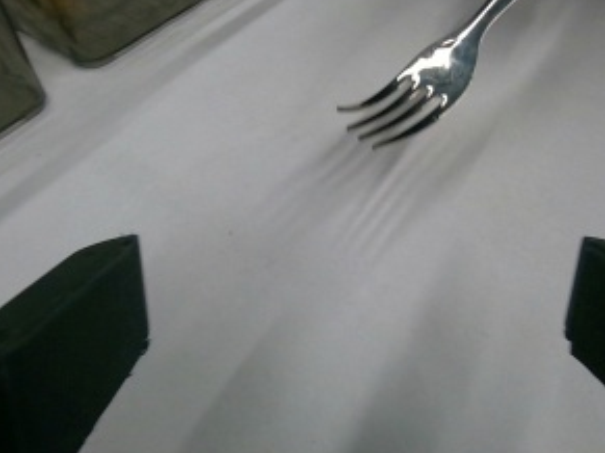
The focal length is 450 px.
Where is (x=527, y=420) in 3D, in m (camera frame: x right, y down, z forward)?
(0.064, 0.056, 0.126)

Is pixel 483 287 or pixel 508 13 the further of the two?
pixel 508 13

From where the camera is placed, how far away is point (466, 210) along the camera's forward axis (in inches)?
6.68

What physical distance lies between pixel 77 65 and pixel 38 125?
38mm

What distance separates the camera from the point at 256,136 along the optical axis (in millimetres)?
185

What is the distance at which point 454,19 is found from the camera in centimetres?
24.8

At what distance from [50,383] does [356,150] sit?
0.472 feet

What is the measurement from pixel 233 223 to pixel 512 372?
102 mm

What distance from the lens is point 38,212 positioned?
15.7 centimetres

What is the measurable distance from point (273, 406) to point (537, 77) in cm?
20.2

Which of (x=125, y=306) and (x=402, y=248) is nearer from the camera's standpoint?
(x=125, y=306)

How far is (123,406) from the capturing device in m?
0.12

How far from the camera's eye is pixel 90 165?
17.0 centimetres

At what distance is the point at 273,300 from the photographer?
144 millimetres

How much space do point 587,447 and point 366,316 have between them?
71mm

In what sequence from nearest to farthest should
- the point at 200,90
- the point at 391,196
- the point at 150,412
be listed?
the point at 150,412
the point at 391,196
the point at 200,90

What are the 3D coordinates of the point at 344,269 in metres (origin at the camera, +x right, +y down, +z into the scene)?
(0.014, 0.014, 0.152)

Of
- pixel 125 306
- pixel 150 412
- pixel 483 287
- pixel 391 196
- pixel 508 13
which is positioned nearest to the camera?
pixel 125 306

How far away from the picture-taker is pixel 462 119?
200mm

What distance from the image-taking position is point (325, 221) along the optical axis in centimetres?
16.2

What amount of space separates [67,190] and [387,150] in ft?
0.40

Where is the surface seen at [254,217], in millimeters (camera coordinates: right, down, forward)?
(-17, -3, 162)

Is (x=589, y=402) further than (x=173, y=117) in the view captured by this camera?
No
